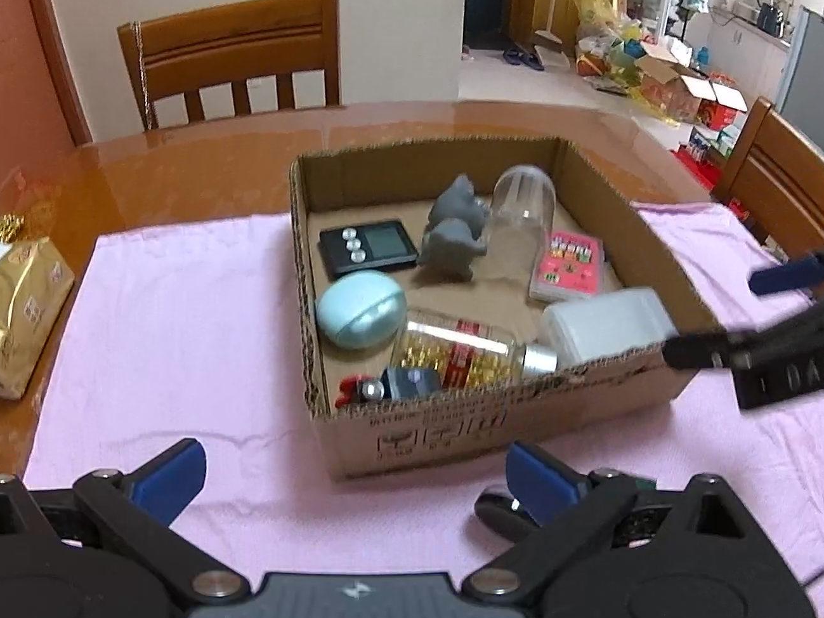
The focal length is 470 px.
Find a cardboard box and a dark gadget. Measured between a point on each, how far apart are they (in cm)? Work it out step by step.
Cardboard box: at (346, 187), depth ≈ 39.6 cm
Dark gadget: at (384, 247), depth ≈ 36.0 cm
Offset across the image ≈ 6.8 cm
Depth offset = 39.6 − 36.0 = 3.6 cm
Total distance = √(offset across the image² + depth offset²) = √(6.8² + 3.6²) = 7.7 cm
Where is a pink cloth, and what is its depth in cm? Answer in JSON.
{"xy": [190, 310], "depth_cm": 35.4}
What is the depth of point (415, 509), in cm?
25.3
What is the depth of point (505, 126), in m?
0.55
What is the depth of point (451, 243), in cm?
31.8
